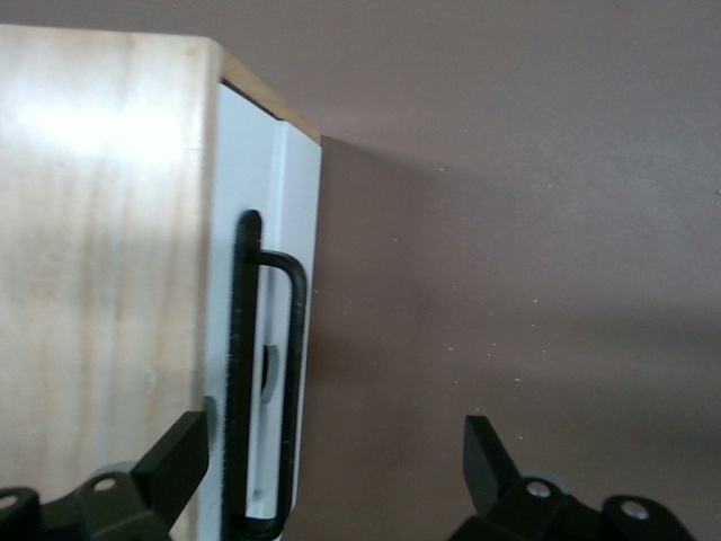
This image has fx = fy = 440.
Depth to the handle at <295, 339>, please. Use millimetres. 226 mm.
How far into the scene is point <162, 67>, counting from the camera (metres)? 0.168 m or so.
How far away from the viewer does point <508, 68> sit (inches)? That's 13.8 in.
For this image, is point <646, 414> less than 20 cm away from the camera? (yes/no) No
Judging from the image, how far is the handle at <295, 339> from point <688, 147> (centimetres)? I get 34.0 cm.
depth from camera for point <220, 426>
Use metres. Roughly 0.218 m from the viewpoint.
